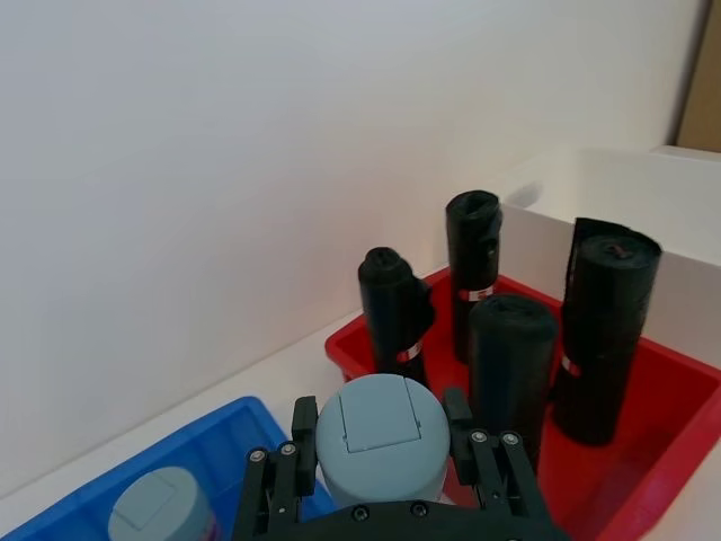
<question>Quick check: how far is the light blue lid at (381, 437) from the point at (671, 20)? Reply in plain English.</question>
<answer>Best guess: 82.5 cm.</answer>
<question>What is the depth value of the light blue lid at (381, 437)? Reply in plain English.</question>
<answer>The light blue lid at (381, 437) sits about 16.5 cm away.</answer>
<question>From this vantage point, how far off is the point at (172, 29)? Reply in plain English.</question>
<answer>Depth: 31.4 cm.</answer>
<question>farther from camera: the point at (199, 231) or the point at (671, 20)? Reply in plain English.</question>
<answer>That would be the point at (671, 20).</answer>
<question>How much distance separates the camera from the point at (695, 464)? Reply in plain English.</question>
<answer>About 24.3 cm.</answer>
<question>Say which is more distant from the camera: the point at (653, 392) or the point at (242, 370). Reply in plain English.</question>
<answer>I think the point at (242, 370).</answer>
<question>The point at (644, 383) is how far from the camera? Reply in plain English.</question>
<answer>That's 32.4 cm.</answer>
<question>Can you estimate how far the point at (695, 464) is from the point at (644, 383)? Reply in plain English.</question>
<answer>I'd say 8.8 cm.</answer>
